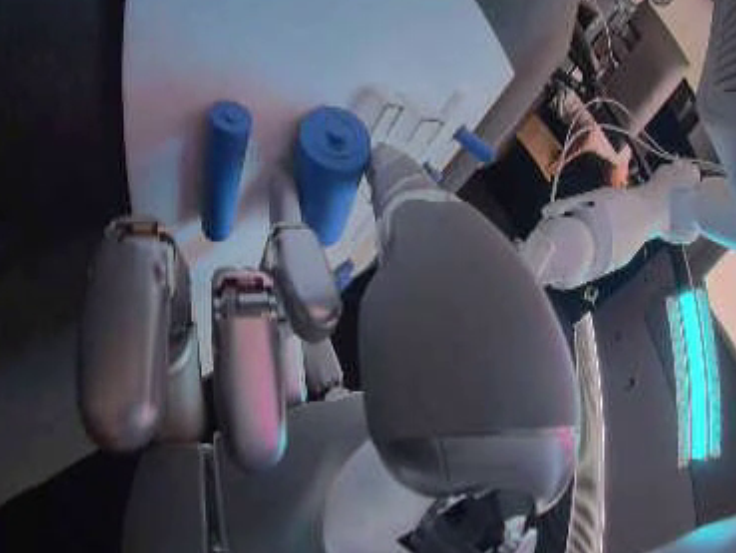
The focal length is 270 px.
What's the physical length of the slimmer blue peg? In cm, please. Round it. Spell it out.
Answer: five centimetres
